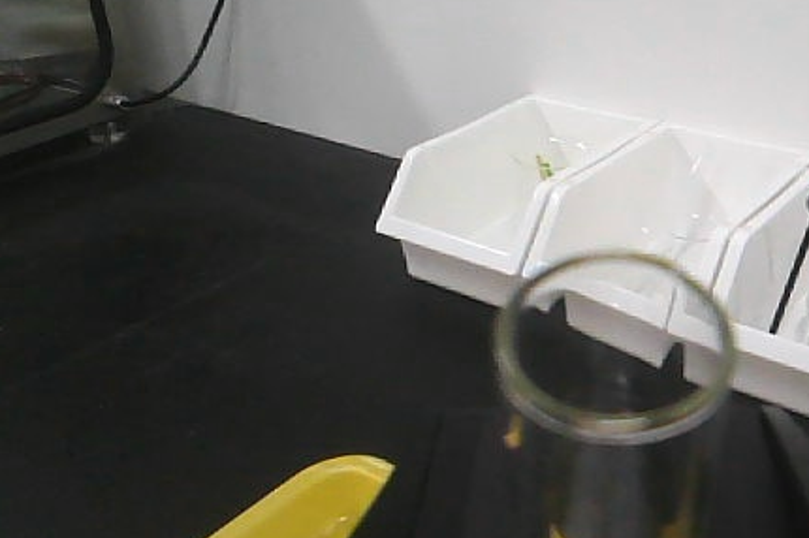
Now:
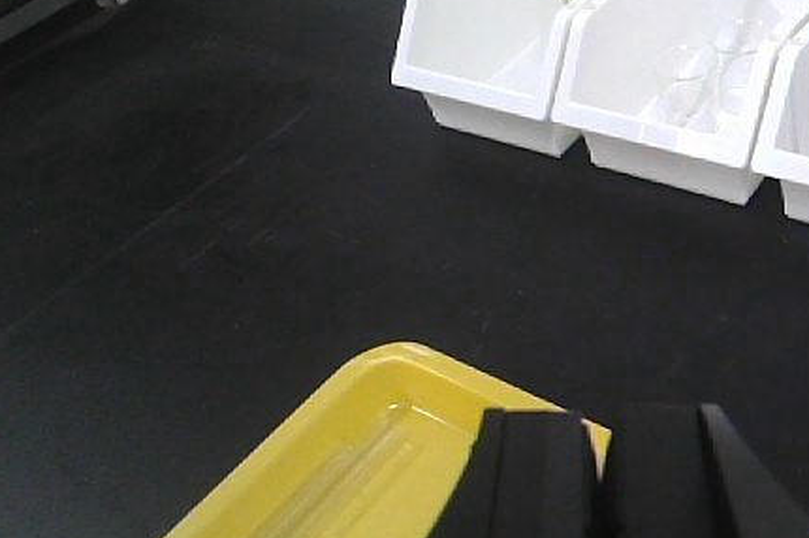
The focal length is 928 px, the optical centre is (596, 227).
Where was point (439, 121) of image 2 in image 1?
[410, 271]
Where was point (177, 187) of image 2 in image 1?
[149, 304]
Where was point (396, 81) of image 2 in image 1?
[380, 229]
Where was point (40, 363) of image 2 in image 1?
out of view
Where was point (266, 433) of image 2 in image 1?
[211, 533]
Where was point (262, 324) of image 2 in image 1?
[218, 433]
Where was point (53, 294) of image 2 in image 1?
[10, 387]
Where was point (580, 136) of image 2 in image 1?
hidden
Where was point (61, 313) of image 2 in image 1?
[16, 405]
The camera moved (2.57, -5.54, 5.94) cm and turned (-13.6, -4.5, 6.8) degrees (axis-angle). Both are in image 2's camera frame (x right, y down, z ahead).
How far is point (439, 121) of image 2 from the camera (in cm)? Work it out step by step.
Same point in image 1: (410, 271)
Lens distortion: small
Corrected for the turn = (410, 271) rotated by (13.6, 4.5, -6.8) degrees = (476, 67)
Shift in y = 67 − 121 = -54 px
Pixels from centre = 67 − 227 = -160 px
Depth = (focal length × move down − pixels from centre × move ahead) ÷ shift = (928 × (-5.54) − (-160) × 5.94) ÷ (-54) = (-5141.12 − (-950.4)) ÷ (-54) = -4190.72 ÷ (-54) = 77.6 cm
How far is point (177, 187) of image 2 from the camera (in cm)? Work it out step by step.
Same point in image 1: (149, 304)
Lens distortion: small
Corrected for the turn = (149, 304) rotated by (13.6, 4.5, -6.8) degrees = (234, 131)
Shift in x = 234 − 177 = 57 px
Pixels from centre = 234 − 596 = -362 px
Depth = (focal length × move right − pixels from centre × move ahead) ÷ shift = (928 × 2.57 − (-362) × 5.94) ÷ 57 = (2384.96 − (-2150.28)) ÷ 57 = 4535.24 ÷ 57 = 79.6 cm
